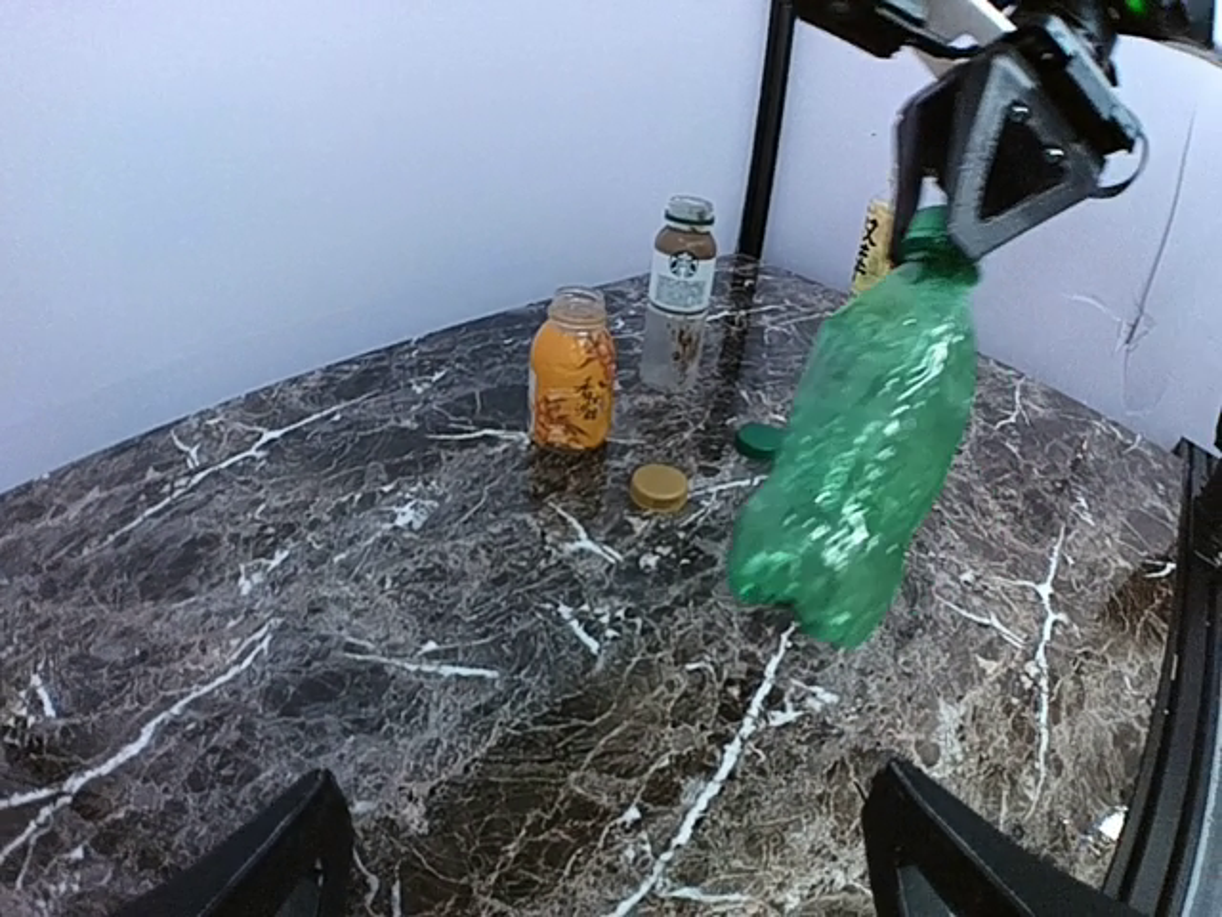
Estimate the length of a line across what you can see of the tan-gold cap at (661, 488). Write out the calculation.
True size ~ 4.0 cm
Opposite edges: (631, 488), (688, 488)
Size in the image = 688 - 631 = 57 px
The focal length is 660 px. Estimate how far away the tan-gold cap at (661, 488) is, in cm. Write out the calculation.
Distance from the camera = focal length * true size / size in the image = 660 * 4.0 / 57 = 46.3 cm
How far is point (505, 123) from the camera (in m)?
0.633
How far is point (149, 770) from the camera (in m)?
0.247
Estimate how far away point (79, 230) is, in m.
0.391
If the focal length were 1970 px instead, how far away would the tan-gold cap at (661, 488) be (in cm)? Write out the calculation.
Distance from the camera = focal length * true size / size in the image = 1970 * 4.0 / 57 = 138.2 cm
